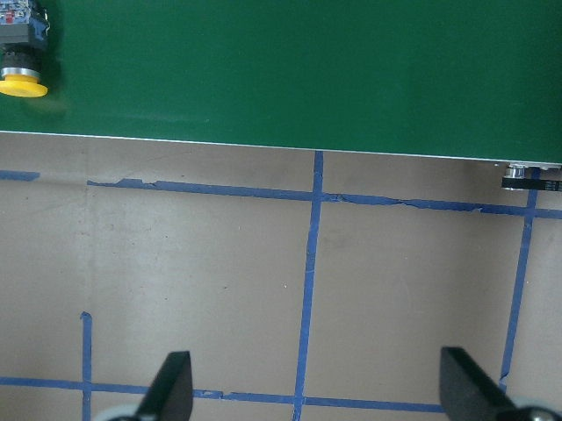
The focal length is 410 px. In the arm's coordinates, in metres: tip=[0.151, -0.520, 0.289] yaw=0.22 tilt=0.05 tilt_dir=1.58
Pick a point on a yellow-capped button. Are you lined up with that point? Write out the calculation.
Yellow-capped button: at (18, 85)
Spot straight below the gripper: (291, 247)
Error right in the picture ≈ -0.227 m
Error up in the picture ≈ 0.157 m
Picture right, in the arm's axes = (cos(yaw), sin(yaw)) = (cos(0.22), sin(0.22)) = (0.976, 0.218)
Picture up, in the arm's axes = (-sin(yaw), cos(yaw)) = (-0.218, 0.976)
Move = error right × picture right + error up × picture up = -0.227 × (0.976, 0.218) + 0.157 × (-0.218, 0.976) = (-0.256, 0.104) m
New position = tip + move = (0.151, -0.520) + (-0.256, 0.104) = (-0.105, -0.416) m
Length of the move = √((-0.256)² + 0.104²) = 0.276 m
Lined up (within 0.02 m)? 0.276 ≥ 0.02, so no
